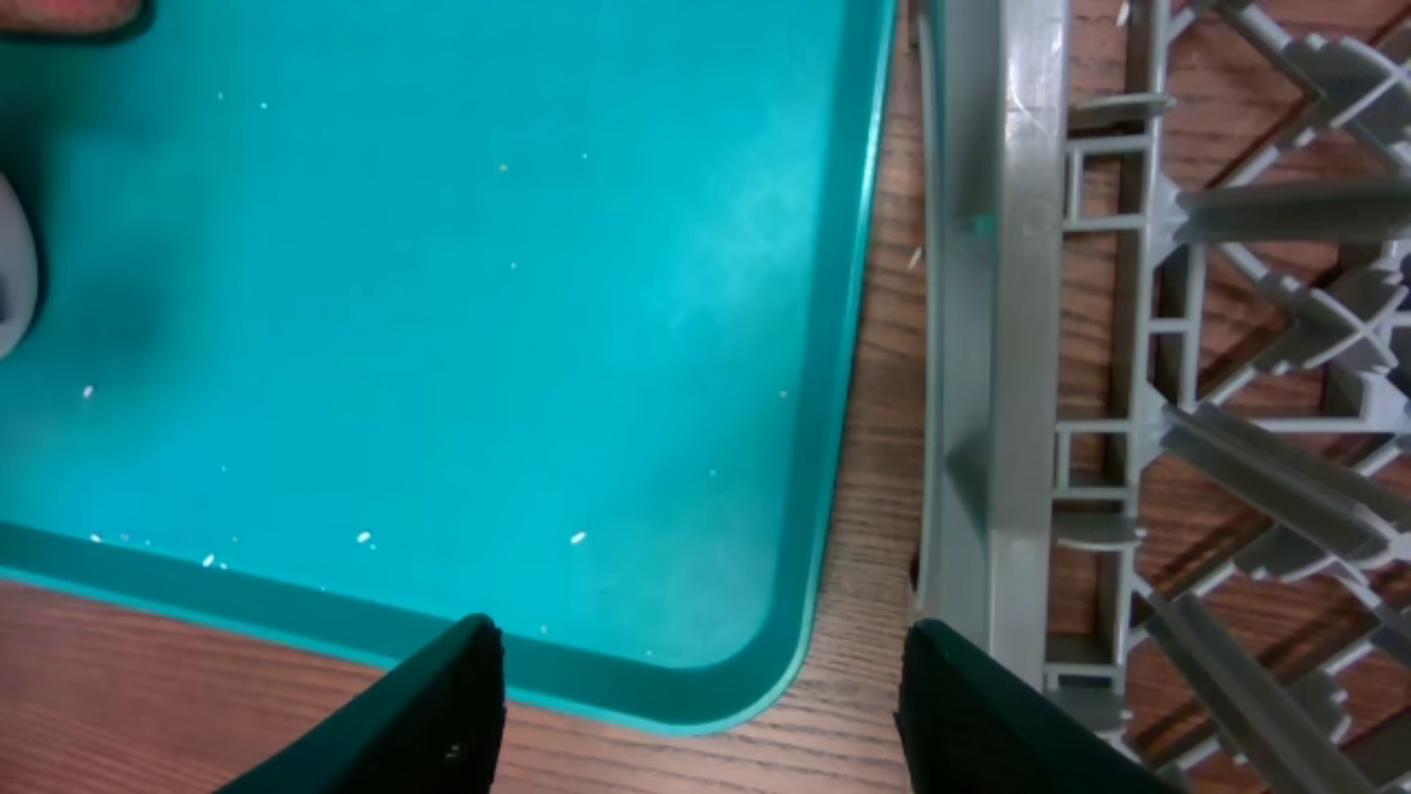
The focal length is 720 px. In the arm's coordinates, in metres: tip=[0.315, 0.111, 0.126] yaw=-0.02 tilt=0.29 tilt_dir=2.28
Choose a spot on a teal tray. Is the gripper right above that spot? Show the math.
Teal tray: at (424, 376)
Spot straight below the gripper: (785, 419)
Gap right in the picture ≈ -0.123 m
Gap up in the picture ≈ 0.009 m
Picture right, in the arm's axes = (cos(yaw), sin(yaw)) = (cos(-0.02), sin(-0.02)) = (1.000, -0.020)
Picture up, in the arm's axes = (-sin(yaw), cos(yaw)) = (0.020, 1.000)
Move = gap right * picture right + gap up * picture up = -0.123 * (1.000, -0.020) + 0.009 * (0.020, 1.000) = (-0.123, 0.011) m
Target = tip + move = (0.315, 0.111) + (-0.123, 0.011) = (0.192, 0.122) m
Distance to move = sqrt((-0.123)^2 + 0.011^2) = 0.123 m
Lined up (within 0.02 m)? 0.123 >= 0.02, so no
